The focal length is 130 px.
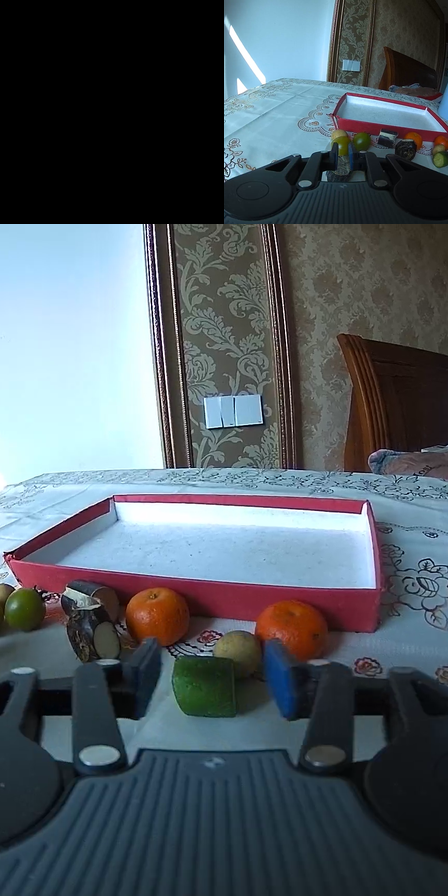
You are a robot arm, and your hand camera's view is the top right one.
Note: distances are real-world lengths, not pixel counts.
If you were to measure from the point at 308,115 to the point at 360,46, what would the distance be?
91.8 centimetres

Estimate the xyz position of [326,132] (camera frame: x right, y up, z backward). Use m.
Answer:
(-0.019, -0.043, -0.272)

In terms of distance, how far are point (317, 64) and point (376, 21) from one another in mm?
778

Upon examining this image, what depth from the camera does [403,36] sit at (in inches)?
50.07

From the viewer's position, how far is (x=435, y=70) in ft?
6.652

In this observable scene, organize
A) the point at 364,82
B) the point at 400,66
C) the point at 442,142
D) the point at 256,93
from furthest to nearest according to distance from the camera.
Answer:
the point at 400,66 > the point at 364,82 > the point at 256,93 > the point at 442,142

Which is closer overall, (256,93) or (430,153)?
(430,153)

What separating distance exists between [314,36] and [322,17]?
6.61 inches

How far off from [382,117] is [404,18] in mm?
1670

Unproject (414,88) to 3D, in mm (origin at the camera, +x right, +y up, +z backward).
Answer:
(893, 274, -1268)

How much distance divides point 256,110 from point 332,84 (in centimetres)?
45.5

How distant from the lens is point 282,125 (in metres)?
0.279

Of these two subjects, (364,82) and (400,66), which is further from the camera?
(400,66)

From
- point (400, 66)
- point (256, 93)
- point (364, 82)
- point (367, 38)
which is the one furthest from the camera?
point (400, 66)

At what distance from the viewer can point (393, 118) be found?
359 mm

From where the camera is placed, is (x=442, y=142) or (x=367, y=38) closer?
(x=442, y=142)

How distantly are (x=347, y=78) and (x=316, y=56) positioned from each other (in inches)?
12.79

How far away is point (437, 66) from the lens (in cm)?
208.0

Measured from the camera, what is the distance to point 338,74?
1.007 meters

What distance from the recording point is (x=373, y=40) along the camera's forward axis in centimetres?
109.2

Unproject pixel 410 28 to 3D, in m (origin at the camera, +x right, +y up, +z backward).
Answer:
(1.009, 1.172, -1.285)

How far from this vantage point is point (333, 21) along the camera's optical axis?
79.2 centimetres

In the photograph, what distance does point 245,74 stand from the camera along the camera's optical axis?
72.1 cm
